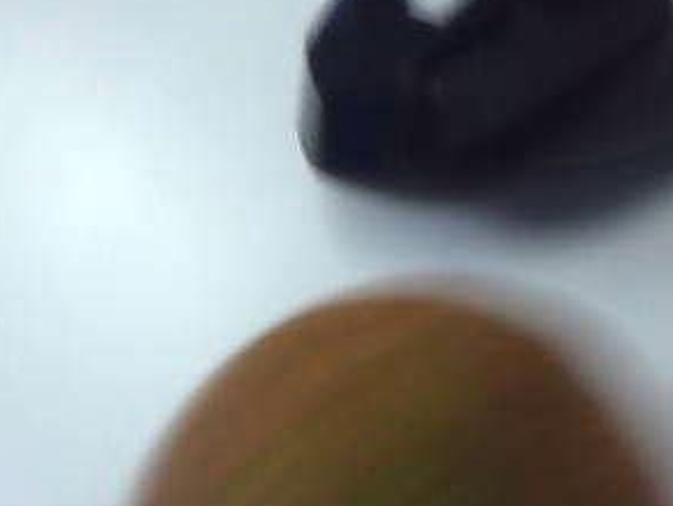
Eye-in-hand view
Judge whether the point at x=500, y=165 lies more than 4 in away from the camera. yes
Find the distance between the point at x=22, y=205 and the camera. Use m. 0.186 m
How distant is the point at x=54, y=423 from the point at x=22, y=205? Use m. 0.045 m
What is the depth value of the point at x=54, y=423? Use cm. 16.0 cm
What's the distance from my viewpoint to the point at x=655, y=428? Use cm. 13.2 cm
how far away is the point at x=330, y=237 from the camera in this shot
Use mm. 163 mm
